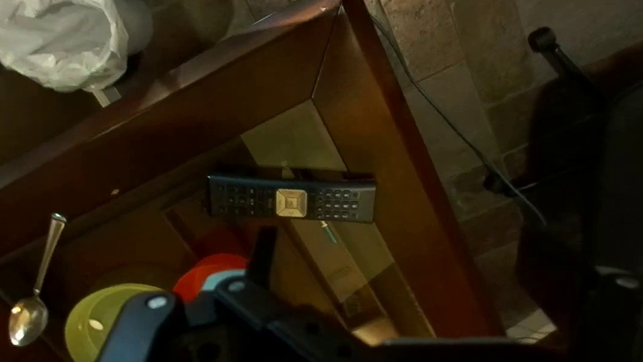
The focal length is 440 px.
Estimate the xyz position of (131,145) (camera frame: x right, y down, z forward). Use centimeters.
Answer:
(-20.8, -3.9, 48.6)

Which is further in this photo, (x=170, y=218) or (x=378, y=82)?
(x=170, y=218)

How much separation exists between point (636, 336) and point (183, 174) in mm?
472

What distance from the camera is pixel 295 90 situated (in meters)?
0.468

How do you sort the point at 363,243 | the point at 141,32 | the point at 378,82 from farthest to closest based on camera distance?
the point at 141,32 → the point at 363,243 → the point at 378,82

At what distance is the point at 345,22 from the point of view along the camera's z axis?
44.5cm

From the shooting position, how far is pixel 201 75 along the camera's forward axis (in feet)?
1.497

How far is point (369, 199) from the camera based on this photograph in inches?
19.48

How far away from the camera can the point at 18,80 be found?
3.148ft

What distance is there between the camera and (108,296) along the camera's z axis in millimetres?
562

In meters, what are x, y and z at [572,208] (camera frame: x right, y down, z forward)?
(0.805, 0.087, 1.439)

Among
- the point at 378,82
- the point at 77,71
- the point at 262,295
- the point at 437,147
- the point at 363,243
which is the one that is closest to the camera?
the point at 262,295

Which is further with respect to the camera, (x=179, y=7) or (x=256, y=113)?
(x=179, y=7)

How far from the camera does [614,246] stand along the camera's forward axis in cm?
91.8

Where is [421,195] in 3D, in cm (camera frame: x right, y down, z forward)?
(11.6, 1.7, 52.1)

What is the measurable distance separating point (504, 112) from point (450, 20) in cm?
31.9

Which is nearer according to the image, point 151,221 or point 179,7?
point 151,221

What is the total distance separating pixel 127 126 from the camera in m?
0.476

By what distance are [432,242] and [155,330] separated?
488 mm

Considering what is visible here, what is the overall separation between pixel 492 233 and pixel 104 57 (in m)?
1.253

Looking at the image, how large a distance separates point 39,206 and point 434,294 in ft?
1.631

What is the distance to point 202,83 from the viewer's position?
18.10 inches

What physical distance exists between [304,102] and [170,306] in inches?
15.37
